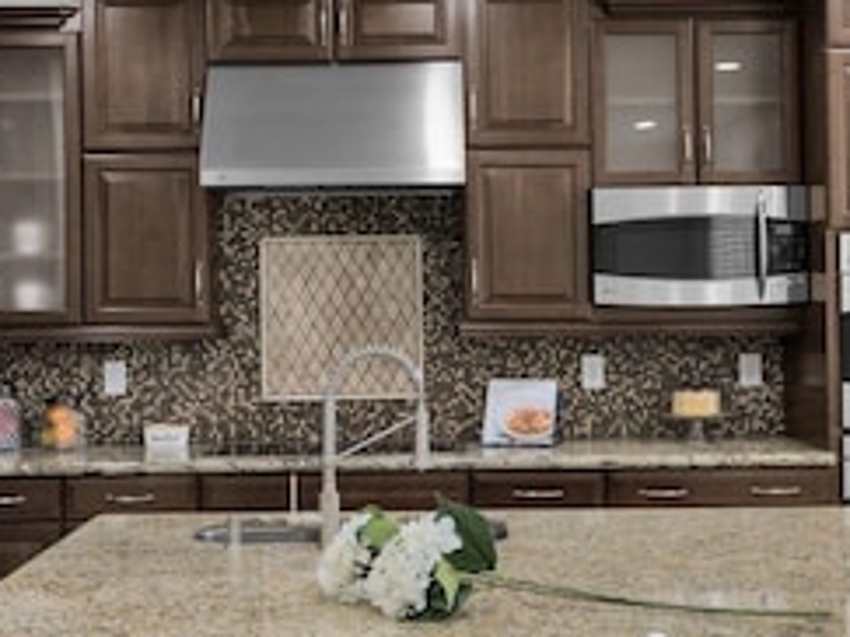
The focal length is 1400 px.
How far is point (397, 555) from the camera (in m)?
2.164
